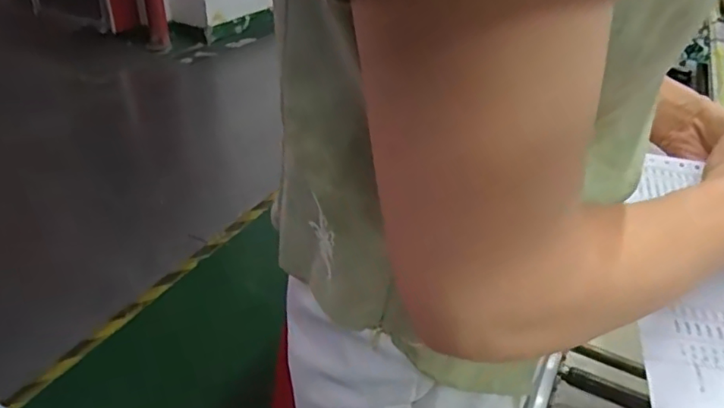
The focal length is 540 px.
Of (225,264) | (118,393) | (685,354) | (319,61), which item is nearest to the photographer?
(319,61)

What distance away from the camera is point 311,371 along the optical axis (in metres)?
0.418

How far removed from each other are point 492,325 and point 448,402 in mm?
174

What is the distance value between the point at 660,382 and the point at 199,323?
1.210 metres

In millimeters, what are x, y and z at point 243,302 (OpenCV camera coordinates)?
(-323, 266, 1473)

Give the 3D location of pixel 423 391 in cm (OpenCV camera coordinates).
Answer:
(4.0, 12.1, 35.4)

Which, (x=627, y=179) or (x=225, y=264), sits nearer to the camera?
(x=627, y=179)

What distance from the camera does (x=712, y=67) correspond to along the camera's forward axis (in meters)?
1.229

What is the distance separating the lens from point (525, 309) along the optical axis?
7.97 inches

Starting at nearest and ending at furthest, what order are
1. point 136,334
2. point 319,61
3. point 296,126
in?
point 319,61, point 296,126, point 136,334

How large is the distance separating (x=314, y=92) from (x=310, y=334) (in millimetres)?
198

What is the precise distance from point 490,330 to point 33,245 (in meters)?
2.415

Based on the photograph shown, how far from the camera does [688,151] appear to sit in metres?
0.457

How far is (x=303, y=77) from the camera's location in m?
0.285

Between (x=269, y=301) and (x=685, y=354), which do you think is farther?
(x=269, y=301)

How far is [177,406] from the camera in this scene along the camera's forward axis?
1.319 metres

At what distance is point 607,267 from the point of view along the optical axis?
0.727 feet

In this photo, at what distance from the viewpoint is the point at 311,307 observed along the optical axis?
0.394 metres

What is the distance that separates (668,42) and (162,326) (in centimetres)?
140.7

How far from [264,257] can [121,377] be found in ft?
1.553

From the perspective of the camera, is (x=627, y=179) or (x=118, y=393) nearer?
(x=627, y=179)

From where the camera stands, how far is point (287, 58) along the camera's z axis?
0.282 metres

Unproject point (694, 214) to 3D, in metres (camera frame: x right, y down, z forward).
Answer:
(0.186, 0.006, 0.302)
